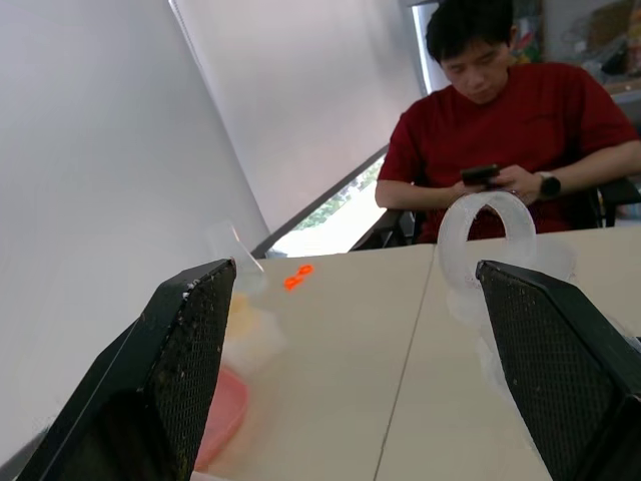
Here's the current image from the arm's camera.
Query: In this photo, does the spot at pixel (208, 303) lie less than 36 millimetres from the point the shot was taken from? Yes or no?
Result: No
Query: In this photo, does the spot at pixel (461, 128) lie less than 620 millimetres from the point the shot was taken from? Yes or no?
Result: No
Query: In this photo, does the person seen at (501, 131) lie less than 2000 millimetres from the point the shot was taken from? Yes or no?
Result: Yes
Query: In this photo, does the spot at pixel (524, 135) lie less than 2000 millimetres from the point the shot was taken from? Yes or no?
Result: Yes
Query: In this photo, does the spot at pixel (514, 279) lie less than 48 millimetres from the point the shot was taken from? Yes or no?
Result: No
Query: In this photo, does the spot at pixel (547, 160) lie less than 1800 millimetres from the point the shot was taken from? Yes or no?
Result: Yes
